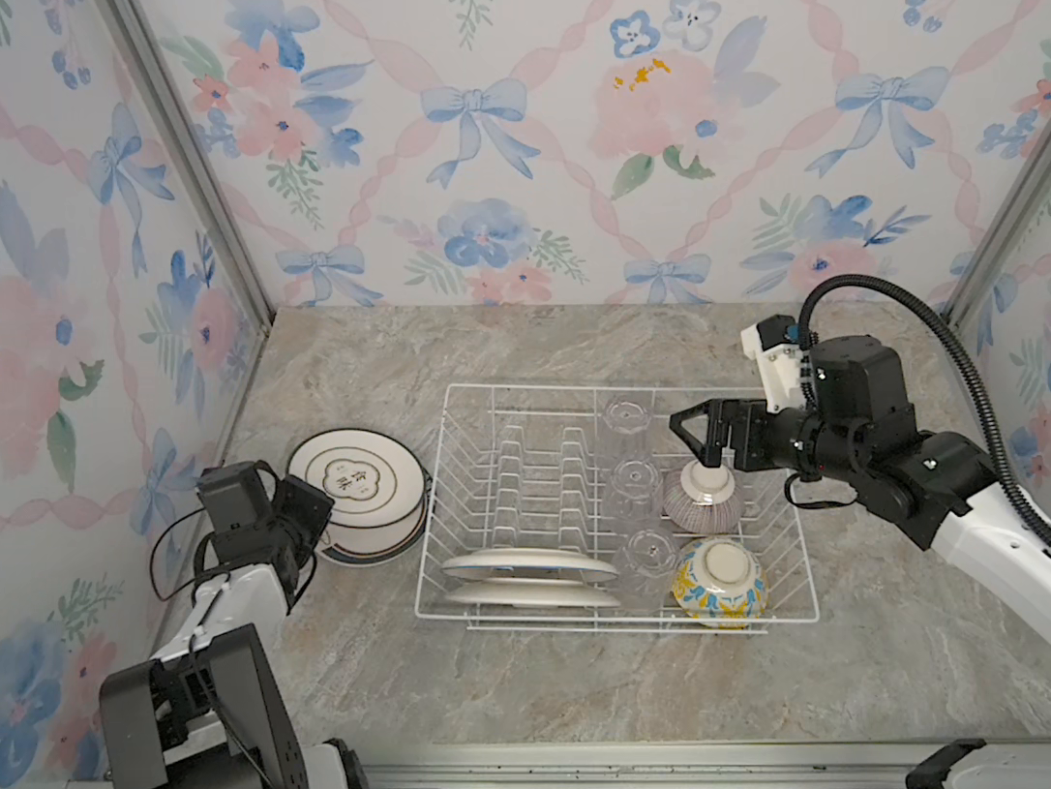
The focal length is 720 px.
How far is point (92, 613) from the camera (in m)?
0.820
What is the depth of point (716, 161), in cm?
103.6
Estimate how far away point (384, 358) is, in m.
1.170
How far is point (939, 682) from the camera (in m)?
0.853
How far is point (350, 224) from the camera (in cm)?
111.9
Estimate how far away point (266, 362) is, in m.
1.168
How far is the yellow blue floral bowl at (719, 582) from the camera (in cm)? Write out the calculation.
Edge pixels: (719, 537), (719, 628)
Real size ≈ 10.6 cm
Size in pixels = 628 - 537 = 91 px
Depth = focal length * real size / size in pixels = 720 * 10.6 / 91 = 83.9 cm
